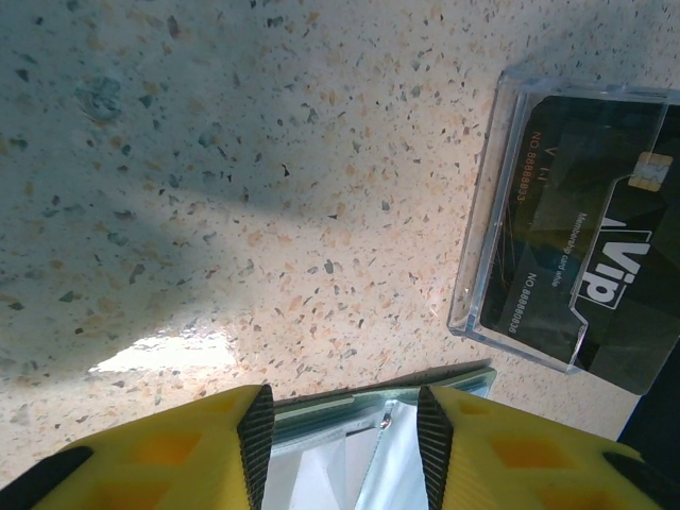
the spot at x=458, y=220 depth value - 157 millimetres
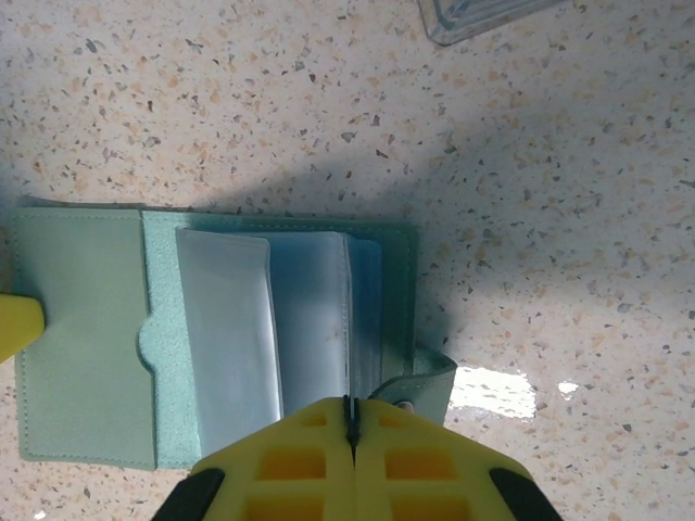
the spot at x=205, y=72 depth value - 140 millimetres
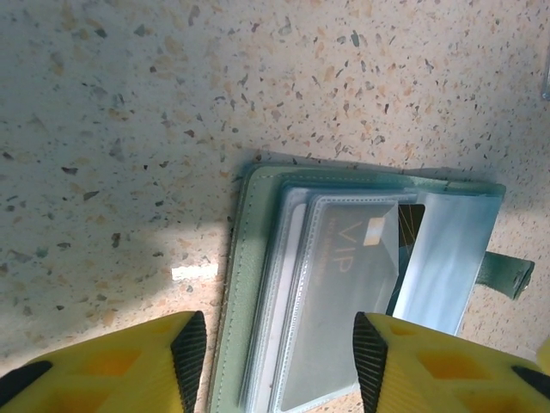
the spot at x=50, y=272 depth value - 86 millimetres
